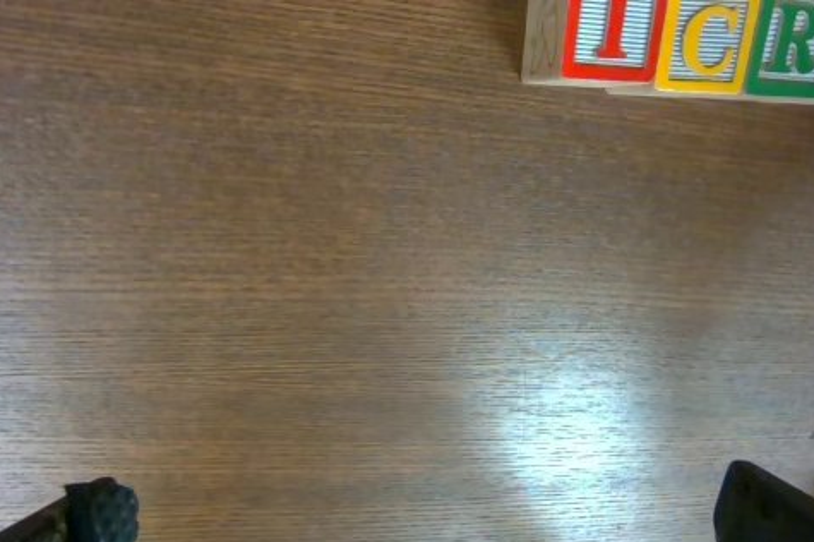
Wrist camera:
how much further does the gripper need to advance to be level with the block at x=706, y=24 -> ~111 mm
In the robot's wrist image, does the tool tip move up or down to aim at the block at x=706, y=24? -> up
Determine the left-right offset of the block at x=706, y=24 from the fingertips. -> 87 mm right
